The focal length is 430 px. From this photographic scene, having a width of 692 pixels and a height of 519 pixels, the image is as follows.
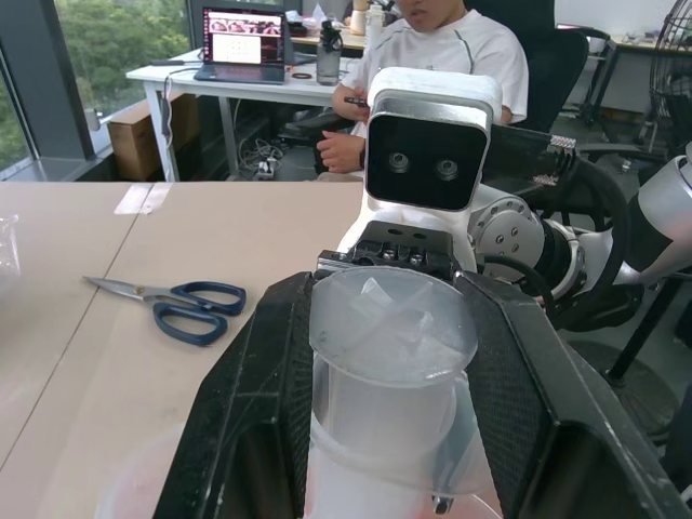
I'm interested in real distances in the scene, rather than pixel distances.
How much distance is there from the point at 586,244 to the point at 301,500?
0.303 metres

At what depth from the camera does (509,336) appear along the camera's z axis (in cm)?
7.0

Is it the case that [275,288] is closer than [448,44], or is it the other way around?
[275,288]

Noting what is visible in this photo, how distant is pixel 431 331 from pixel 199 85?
1467mm

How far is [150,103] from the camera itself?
4.677 feet

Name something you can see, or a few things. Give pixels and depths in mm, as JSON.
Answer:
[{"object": "white shirt", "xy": [439, 55], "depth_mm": 1015}]

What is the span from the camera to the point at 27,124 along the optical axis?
1307 mm

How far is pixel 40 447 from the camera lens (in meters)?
0.280

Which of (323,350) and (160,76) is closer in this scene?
(323,350)

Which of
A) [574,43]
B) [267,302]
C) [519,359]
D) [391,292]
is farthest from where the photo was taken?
[574,43]

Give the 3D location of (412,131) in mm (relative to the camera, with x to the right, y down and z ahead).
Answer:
(21, -44, 144)

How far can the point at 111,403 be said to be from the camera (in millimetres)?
315

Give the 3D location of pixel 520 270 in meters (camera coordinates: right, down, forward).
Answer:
(0.106, 0.006, 0.262)

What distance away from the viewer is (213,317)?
0.390m

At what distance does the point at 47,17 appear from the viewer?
1170 mm

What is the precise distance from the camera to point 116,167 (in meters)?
1.509

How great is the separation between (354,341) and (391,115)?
3.22 inches

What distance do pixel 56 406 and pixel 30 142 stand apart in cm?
138.7
